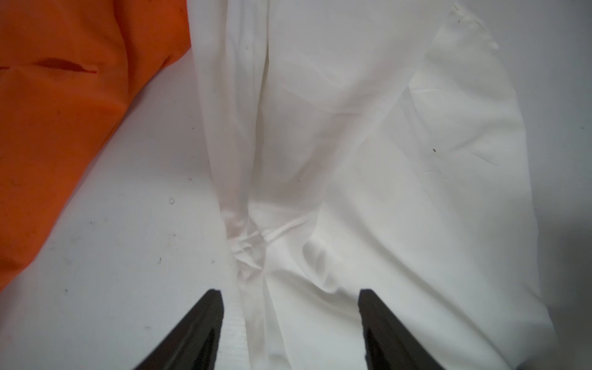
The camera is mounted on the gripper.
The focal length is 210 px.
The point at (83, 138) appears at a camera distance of 157 millimetres.
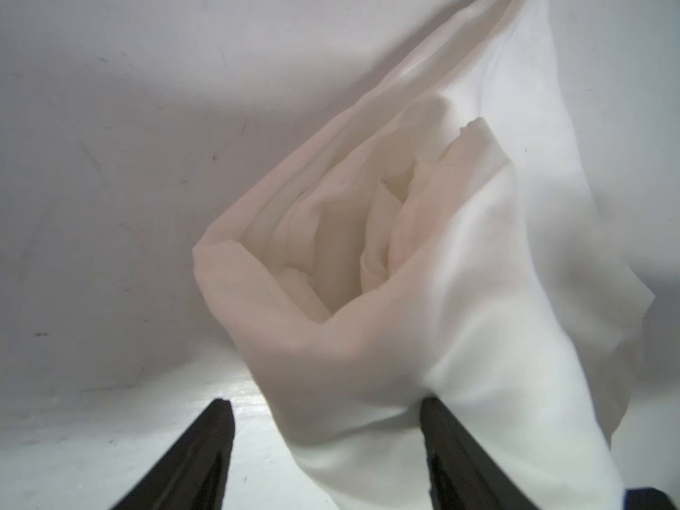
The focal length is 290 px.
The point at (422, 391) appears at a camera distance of 89 millimetres.
